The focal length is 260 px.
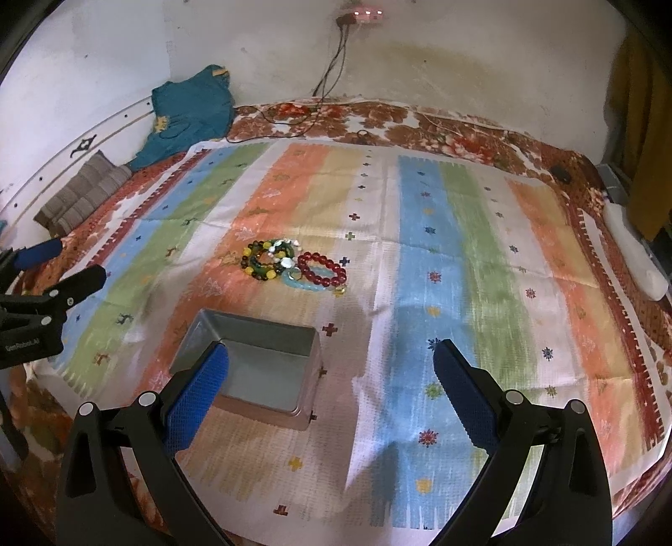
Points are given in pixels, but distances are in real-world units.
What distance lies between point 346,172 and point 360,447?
0.56 m

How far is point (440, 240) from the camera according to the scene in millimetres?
431

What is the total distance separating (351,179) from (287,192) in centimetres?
14.9

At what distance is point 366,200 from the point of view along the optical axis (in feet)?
1.64

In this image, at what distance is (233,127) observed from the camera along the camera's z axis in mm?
822

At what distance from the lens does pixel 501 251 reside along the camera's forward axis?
41.5 centimetres

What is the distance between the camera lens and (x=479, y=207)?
0.51 meters

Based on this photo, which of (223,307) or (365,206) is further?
(365,206)

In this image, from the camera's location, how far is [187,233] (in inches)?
17.55

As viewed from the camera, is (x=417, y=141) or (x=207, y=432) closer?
(x=207, y=432)

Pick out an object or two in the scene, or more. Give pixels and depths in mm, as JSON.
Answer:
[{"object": "empty grey metal tin", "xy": [252, 370], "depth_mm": 280}]

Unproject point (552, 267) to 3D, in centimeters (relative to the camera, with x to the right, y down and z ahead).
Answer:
(44.6, -1.6, 39.2)

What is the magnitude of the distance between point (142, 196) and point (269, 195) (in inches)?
16.95

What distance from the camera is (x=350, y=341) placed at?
30.9cm

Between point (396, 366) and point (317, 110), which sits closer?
point (396, 366)

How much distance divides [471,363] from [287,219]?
385 millimetres

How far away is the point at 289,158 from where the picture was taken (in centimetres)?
63.1

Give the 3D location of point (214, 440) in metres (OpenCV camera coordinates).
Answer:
(-0.130, 0.178, 0.214)
